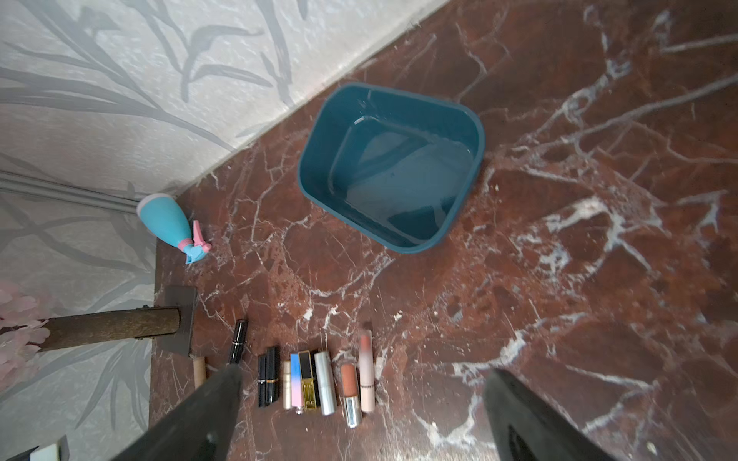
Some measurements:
Query: Please give distance of point column 344, row 399 from point column 134, row 446. Use cm. Round it.
Result: 34
Query: Tell me the distance between the camera and point column 376, row 73. Use cm. Round it.
Result: 43
Query: Camera distance of point column 344, row 399 (cm)? Round it.
Result: 35
Query: Of the two, point column 131, row 219 and point column 134, row 446, which one is farther back?
Result: point column 131, row 219
Query: Which is closer to the camera if you compare point column 461, row 263 and point column 254, row 269?
Result: point column 461, row 263
